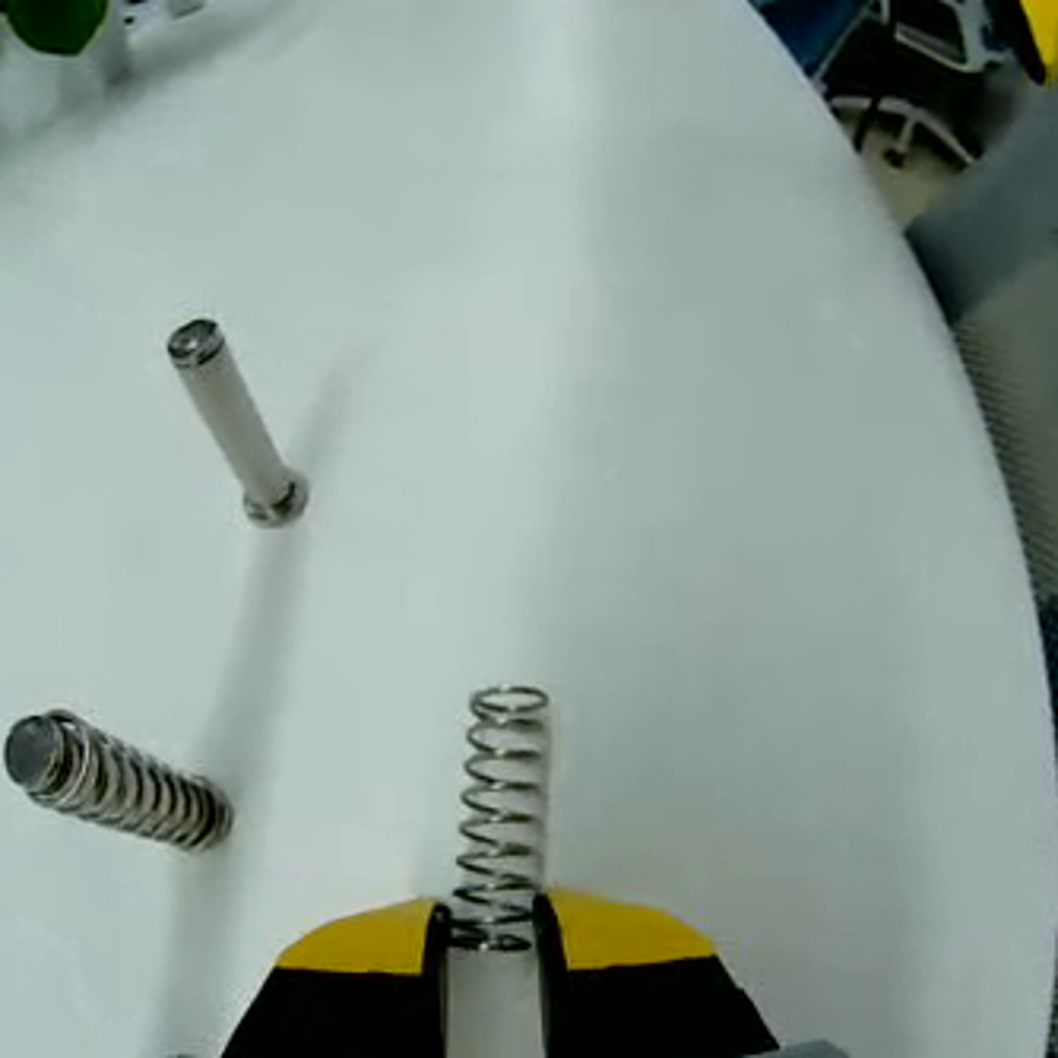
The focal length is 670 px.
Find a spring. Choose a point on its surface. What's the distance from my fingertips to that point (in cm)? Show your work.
Where the fingertips would meet: pixel (500, 904), depth ~ 11.6 cm
Spring: pixel (502, 799), depth ~ 13.4 cm
Ahead = object depth - fingertip depth = 13.4 - 11.6 = 1.8 cm
Right of the fingertips ~ 0.1 cm
Down from the fingertips ~ -1.5 cm
Distance = sqrt(ahead**2 + right**2 + down**2) = sqrt(1.8**2 + 0.1**2 + (-1.5)**2) = 2.3 cm
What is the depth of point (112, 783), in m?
0.096
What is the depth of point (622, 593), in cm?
15.3
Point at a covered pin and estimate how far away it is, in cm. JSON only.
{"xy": [118, 783], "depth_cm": 9.8}
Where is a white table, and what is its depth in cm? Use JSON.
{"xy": [711, 388], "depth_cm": 18.0}
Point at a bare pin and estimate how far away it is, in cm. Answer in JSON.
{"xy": [232, 422], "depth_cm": 13.7}
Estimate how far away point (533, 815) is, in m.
0.132
